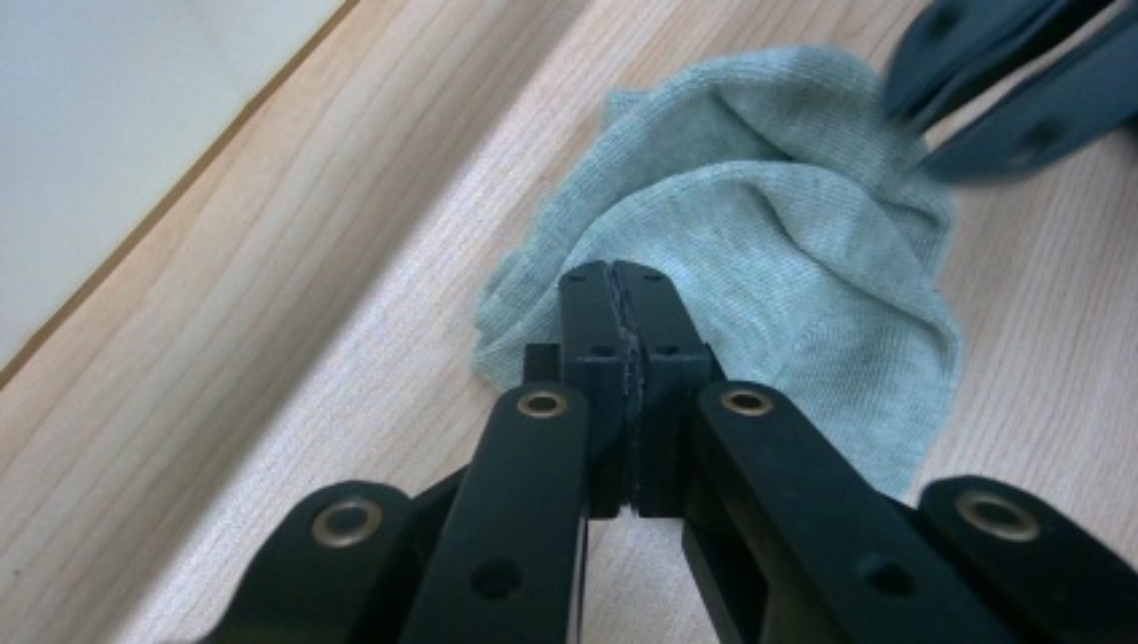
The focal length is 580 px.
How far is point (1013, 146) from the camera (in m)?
0.066
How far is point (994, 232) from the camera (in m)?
0.144
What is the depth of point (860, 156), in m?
0.107
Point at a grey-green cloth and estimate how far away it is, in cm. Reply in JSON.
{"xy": [747, 186], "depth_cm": 11.0}
